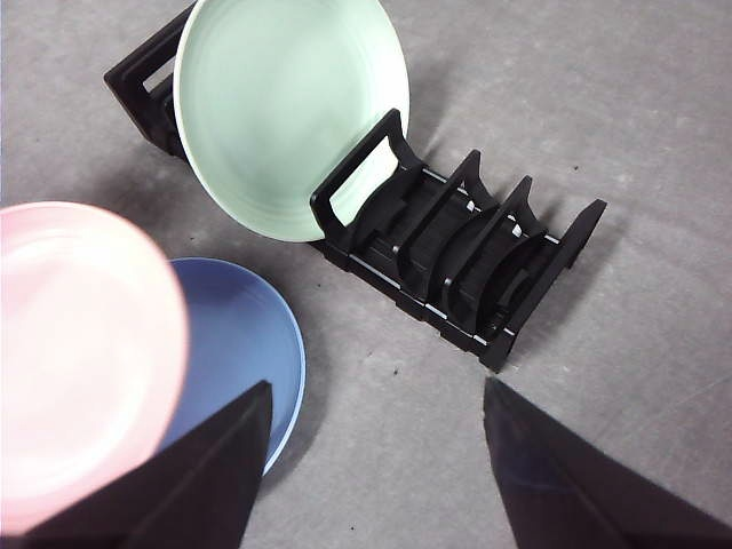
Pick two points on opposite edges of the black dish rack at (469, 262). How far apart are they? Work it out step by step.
Actual size ~ 17.1 cm
Edge pixels: (350, 152), (549, 286)
Apparent size = sqrt((549 - 350)**2 + (286 - 152)**2) = 240 px
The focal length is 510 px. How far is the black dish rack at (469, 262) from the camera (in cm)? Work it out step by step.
Distance = focal length * actual size / apparent size = 510 * 17.1 / 240 = 36.3 cm
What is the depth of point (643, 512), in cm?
6.9
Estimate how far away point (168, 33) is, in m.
0.452
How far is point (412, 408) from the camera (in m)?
0.373
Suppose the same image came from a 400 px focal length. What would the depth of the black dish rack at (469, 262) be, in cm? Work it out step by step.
Distance = focal length * actual size / apparent size = 400 * 17.1 / 240 = 28.5 cm
